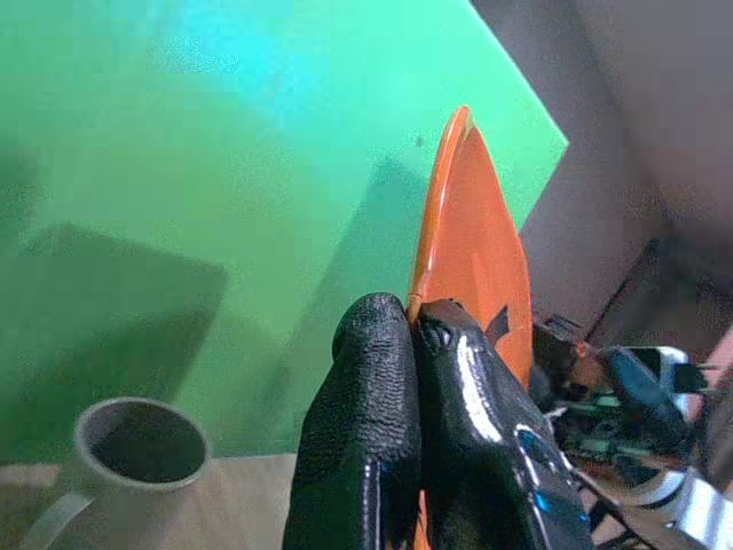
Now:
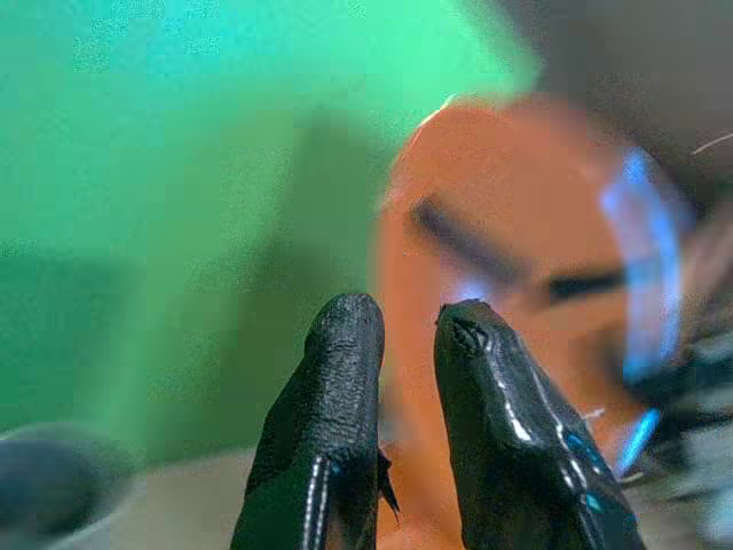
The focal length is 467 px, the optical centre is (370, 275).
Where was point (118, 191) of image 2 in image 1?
[231, 199]
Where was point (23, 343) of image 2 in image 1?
[140, 315]
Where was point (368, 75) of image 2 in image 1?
[433, 124]
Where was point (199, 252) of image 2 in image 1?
[281, 258]
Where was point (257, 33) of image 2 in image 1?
[354, 84]
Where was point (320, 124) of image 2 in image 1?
[390, 161]
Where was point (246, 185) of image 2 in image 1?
[326, 205]
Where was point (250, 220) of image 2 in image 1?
[324, 236]
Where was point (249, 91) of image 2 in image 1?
[340, 129]
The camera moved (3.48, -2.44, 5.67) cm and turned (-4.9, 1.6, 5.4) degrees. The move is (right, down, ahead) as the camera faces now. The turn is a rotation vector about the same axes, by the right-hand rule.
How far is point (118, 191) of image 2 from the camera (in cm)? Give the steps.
In image 1: (231, 199)
Lens distortion: small
Without the rotation = (231, 199) rotated by (4.9, -1.6, -5.4) degrees = (206, 171)
Shift in x = 206 - 118 = 88 px
Pixels from centre = 206 - 370 = -164 px
Depth = (focal length * move right - pixels from centre * move ahead) / shift = (467 * 3.48 - (-164) * 5.67) / 88 = (1625.16 - (-929.88)) / 88 = 2555.04 / 88 = 29.0 cm
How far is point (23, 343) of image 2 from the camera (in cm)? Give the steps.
In image 1: (140, 315)
Lens distortion: small
Without the rotation = (140, 315) rotated by (4.9, -1.6, -5.4) degrees = (128, 298)
Shift in x = 128 - 23 = 105 px
Pixels from centre = 128 - 370 = -242 px
Depth = (focal length * move right - pixels from centre * move ahead) / shift = (467 * 3.48 - (-242) * 5.67) / 105 = (1625.16 - (-1372.14)) / 105 = 2997.3 / 105 = 28.5 cm
